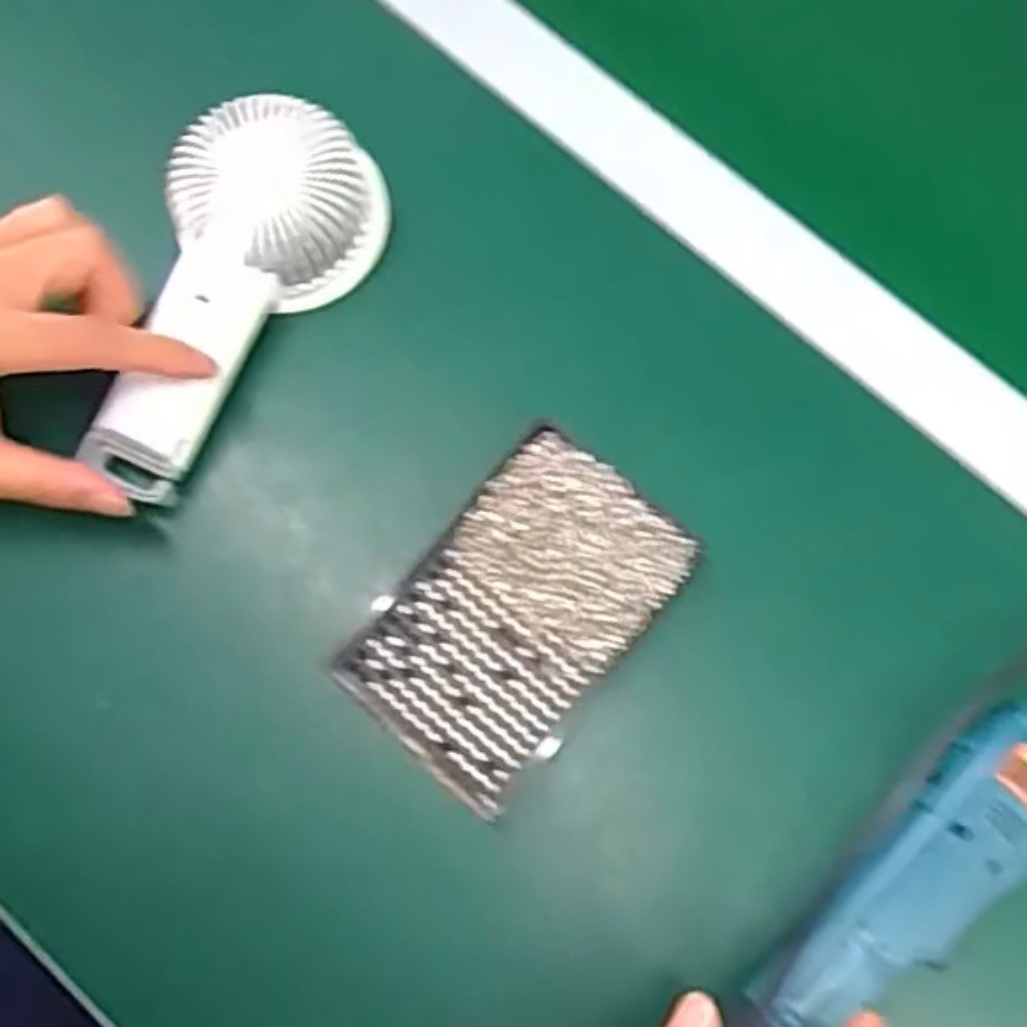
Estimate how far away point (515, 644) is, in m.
0.391
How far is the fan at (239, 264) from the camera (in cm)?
42.0
